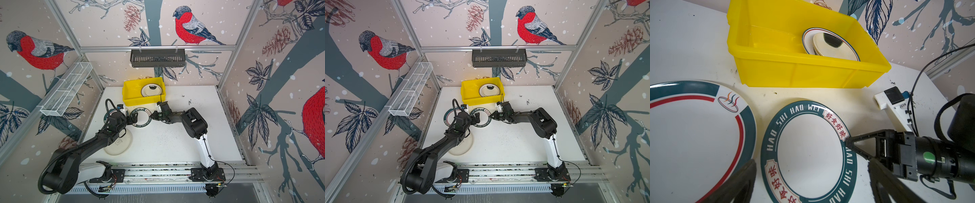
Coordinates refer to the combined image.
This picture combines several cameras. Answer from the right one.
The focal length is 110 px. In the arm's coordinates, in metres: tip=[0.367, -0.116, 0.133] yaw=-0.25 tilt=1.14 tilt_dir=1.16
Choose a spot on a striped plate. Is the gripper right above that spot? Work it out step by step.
Striped plate: at (694, 131)
Spot straight below the gripper: (787, 177)
Error right in the picture ≈ -0.147 m
Error up in the picture ≈ 0.052 m
Picture right, in the arm's axes = (cos(yaw), sin(yaw)) = (cos(-0.25), sin(-0.25)) = (0.969, -0.247)
Picture up, in the arm's axes = (-sin(yaw), cos(yaw)) = (0.247, 0.969)
Move = error right · picture right + error up · picture up = -0.147 · (0.969, -0.247) + 0.052 · (0.247, 0.969) = (-0.130, 0.087) m
New position = tip + move = (0.367, -0.116) + (-0.130, 0.087) = (0.237, -0.029) m
Distance to move = √((-0.130)² + 0.087²) = 0.156 m
Lined up (within 0.02 m)? 0.156 ≥ 0.02, so no
